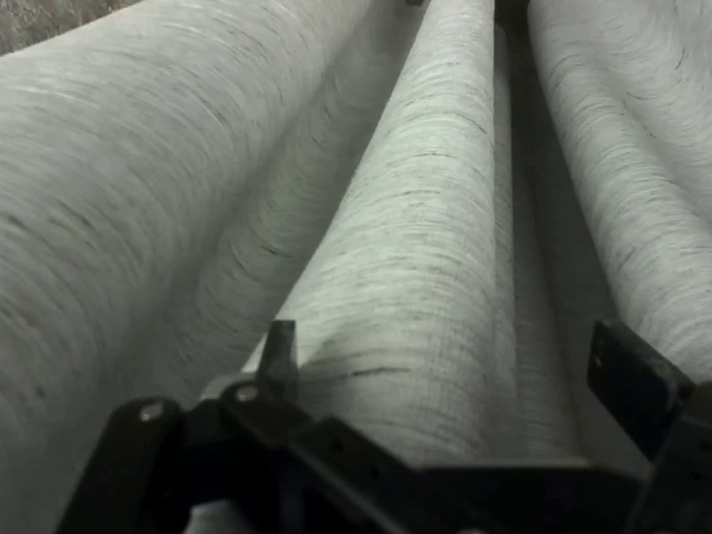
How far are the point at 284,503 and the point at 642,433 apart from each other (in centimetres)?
9.0

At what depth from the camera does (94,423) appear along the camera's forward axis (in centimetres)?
15.9

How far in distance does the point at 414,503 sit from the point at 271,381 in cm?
5.3

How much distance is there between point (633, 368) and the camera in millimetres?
138

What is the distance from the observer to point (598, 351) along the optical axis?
0.516 feet

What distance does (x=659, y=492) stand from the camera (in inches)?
3.15

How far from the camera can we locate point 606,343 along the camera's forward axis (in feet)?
0.498

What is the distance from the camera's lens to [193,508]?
0.115 m

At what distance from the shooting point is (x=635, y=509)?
3.01 inches

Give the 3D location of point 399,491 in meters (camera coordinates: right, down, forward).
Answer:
(0.006, 0.033, 0.081)

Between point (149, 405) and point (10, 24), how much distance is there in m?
1.734

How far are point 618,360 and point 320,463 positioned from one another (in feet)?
0.310

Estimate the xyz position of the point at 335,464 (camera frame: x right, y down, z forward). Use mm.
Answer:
(-3, 32, 87)

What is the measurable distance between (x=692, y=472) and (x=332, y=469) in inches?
2.21

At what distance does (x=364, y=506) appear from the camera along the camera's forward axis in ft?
0.259

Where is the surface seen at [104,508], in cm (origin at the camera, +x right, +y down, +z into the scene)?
(-3.9, 3.7, 8.3)

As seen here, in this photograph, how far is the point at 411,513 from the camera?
0.246 ft
